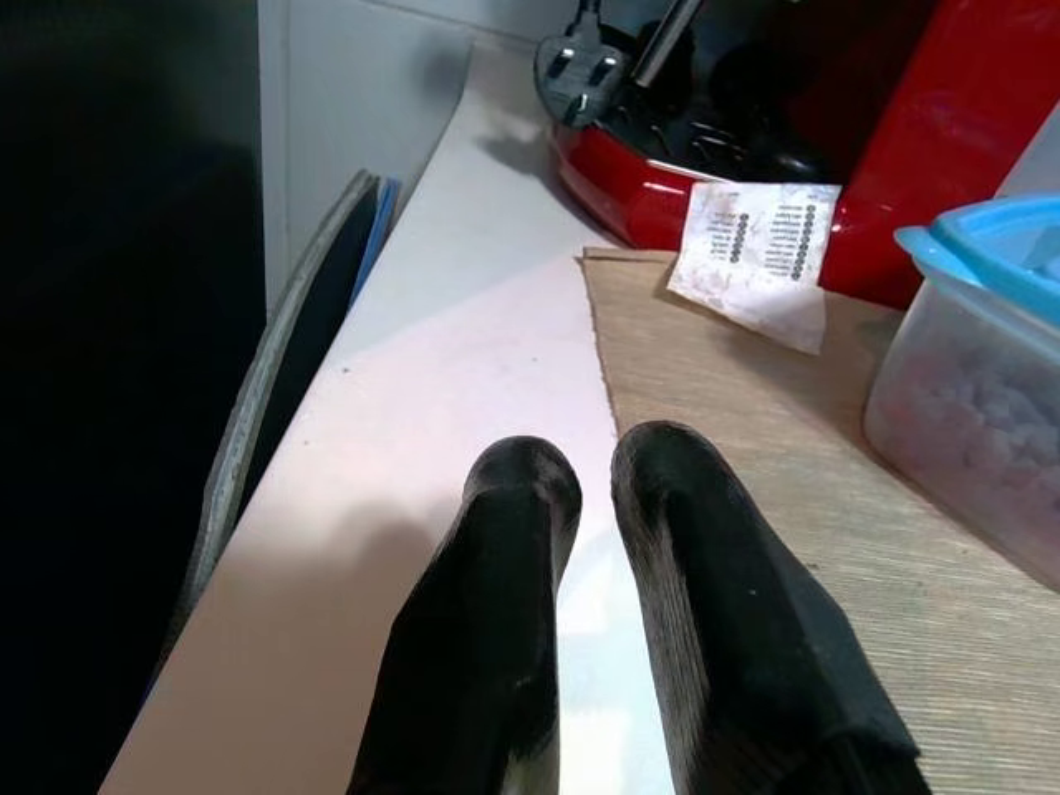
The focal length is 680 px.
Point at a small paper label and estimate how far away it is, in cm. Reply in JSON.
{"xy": [754, 255], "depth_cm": 33.5}
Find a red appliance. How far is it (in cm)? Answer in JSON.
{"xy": [779, 166], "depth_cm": 36.0}
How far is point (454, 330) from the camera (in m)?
0.26
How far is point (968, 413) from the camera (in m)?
0.23
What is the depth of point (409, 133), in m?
0.58
